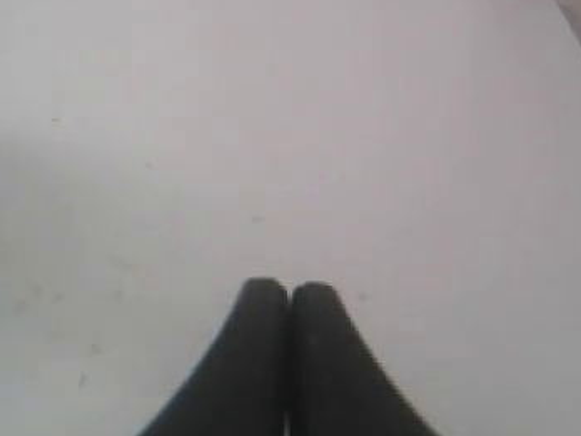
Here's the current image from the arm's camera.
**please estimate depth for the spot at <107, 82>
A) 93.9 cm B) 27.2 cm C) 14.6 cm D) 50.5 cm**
D) 50.5 cm

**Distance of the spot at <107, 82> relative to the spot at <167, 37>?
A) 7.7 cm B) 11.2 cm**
A) 7.7 cm

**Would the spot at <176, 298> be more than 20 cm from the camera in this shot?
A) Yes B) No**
A) Yes

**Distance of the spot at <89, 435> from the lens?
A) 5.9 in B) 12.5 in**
B) 12.5 in

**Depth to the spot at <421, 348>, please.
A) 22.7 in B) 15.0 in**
B) 15.0 in

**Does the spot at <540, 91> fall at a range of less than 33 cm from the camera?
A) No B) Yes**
A) No

